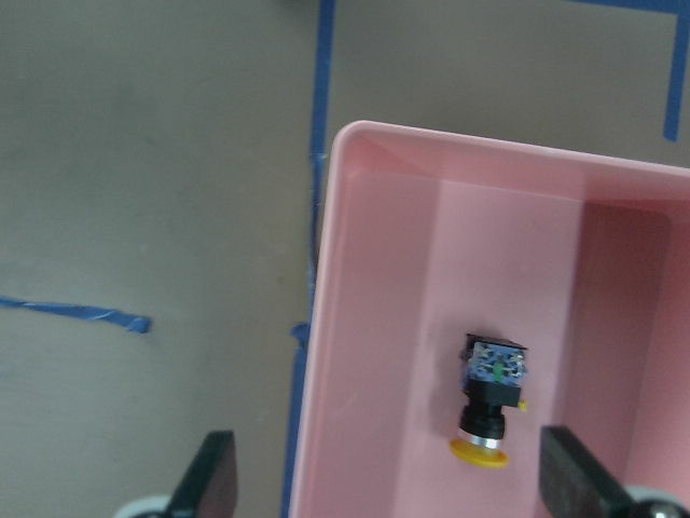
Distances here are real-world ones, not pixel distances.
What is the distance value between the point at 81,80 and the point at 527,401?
1.191 ft

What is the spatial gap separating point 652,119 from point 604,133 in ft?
0.110

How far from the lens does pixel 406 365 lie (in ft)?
1.101

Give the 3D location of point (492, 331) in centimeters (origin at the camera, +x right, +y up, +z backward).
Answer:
(9.8, -4.8, -33.6)

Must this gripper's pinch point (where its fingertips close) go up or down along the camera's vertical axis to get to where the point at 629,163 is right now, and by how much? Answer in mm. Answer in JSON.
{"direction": "up", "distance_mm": 103}

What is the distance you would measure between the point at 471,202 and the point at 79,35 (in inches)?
10.84

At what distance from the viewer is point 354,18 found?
321 millimetres

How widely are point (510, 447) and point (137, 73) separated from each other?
0.350 m

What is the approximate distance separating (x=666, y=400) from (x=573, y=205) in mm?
142

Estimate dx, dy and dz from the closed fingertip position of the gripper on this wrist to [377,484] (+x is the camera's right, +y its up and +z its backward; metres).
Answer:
(0.009, -0.094, -0.180)

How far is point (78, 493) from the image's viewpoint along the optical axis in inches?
13.49

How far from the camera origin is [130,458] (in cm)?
34.1

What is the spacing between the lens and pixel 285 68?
32.3 cm

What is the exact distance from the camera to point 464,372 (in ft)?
1.052

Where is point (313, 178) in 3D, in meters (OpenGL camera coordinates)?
(-0.022, 0.054, -0.328)

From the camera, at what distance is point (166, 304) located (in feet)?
1.093

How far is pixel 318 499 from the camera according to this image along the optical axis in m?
0.340

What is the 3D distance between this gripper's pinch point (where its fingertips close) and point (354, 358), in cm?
17.4

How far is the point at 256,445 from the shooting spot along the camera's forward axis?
1.114 feet

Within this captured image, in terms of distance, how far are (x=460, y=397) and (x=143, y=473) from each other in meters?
0.222

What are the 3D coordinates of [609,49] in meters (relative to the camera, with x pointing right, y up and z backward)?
(0.171, 0.138, -0.325)

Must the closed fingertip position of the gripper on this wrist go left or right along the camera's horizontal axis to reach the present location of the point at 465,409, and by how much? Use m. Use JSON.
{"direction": "right", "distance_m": 0.063}
